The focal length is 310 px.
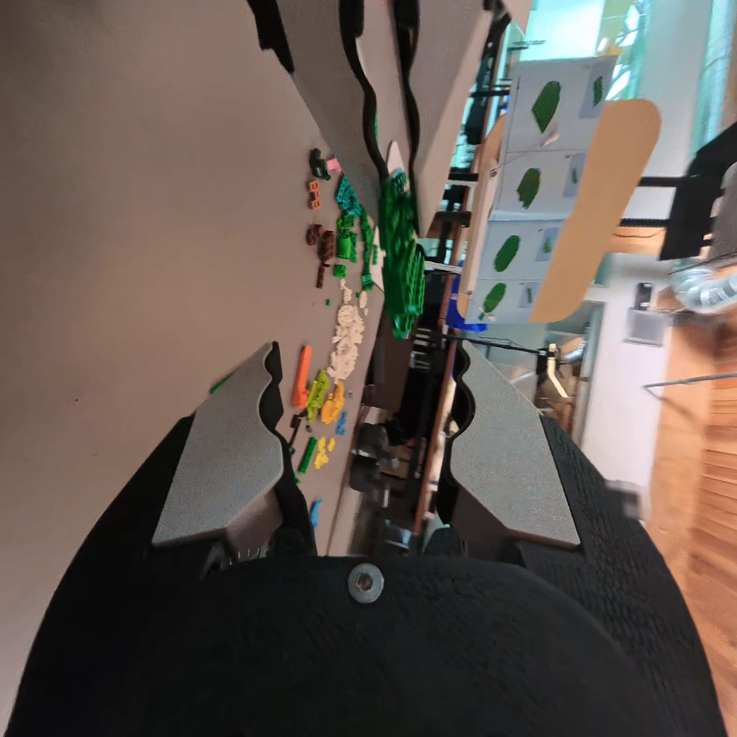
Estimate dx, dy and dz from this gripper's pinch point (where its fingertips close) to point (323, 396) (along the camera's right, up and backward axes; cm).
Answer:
(-6.4, -5.3, -28.3)

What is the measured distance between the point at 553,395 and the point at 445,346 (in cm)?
66.6

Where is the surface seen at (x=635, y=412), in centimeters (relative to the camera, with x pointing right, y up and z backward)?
(295.8, -48.6, -342.1)

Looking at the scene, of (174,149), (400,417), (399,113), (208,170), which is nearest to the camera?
(174,149)

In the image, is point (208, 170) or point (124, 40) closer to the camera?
point (124, 40)

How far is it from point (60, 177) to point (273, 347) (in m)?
0.113

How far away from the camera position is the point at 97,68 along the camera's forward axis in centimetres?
13.2

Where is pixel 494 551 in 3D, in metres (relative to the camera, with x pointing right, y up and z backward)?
(0.027, -0.039, -0.065)

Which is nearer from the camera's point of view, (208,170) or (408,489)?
(208,170)

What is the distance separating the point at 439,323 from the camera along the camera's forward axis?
1.881m

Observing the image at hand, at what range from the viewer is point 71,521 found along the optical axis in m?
0.156

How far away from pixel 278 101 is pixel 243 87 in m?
0.042

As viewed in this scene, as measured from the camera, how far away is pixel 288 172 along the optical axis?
26.6 centimetres

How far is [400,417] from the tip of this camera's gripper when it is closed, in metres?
1.892

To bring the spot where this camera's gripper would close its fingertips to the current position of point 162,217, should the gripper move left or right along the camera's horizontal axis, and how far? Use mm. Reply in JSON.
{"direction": "left", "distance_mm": 113}

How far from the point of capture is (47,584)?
151mm

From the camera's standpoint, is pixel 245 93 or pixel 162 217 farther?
pixel 245 93

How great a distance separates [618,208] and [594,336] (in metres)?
3.958

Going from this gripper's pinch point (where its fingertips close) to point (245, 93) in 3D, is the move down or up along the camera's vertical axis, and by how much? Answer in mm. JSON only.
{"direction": "up", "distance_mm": 172}

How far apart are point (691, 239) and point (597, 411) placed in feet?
11.599

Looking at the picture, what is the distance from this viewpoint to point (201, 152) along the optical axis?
18.5 centimetres

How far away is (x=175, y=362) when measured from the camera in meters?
0.197

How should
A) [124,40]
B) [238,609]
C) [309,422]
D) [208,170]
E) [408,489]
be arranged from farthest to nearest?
[408,489], [309,422], [208,170], [124,40], [238,609]

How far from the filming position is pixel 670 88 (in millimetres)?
3673

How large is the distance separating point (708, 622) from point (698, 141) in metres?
4.489

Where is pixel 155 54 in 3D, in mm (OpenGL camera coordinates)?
(-105, 155, -152)

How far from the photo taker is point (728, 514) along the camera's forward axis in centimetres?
276.3
